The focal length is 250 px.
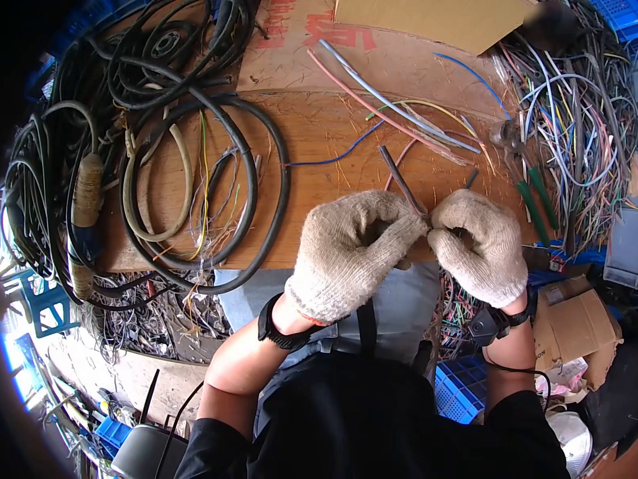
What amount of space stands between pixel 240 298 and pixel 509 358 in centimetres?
44.9

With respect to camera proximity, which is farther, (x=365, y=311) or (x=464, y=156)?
(x=365, y=311)

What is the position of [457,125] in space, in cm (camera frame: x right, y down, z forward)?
(16.1, -14.2, 24.0)

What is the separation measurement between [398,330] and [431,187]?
27.5 centimetres

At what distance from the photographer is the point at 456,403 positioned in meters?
0.720

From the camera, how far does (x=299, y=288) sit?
200 mm

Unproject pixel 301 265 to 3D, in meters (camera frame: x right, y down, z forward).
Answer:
(-0.014, 0.021, 0.198)

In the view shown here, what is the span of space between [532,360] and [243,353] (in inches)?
16.42

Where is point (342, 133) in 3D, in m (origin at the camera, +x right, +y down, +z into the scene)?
(0.021, -0.110, 0.239)

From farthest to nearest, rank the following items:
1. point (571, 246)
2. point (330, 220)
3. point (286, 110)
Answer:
point (571, 246) > point (286, 110) > point (330, 220)

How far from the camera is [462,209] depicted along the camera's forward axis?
0.558ft

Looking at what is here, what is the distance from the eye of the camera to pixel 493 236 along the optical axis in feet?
0.529

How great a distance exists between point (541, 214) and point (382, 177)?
27.0cm

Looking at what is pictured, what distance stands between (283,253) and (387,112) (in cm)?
18.7

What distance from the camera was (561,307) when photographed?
58.1 cm

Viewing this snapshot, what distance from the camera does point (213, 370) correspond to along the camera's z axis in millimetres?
283

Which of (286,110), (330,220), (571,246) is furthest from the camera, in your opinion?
(571,246)

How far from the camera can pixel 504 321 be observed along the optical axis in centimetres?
19.9

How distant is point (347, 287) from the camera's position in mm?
181

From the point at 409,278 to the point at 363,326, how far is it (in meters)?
0.124

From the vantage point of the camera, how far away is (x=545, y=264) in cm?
99.2

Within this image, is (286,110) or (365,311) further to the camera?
(365,311)
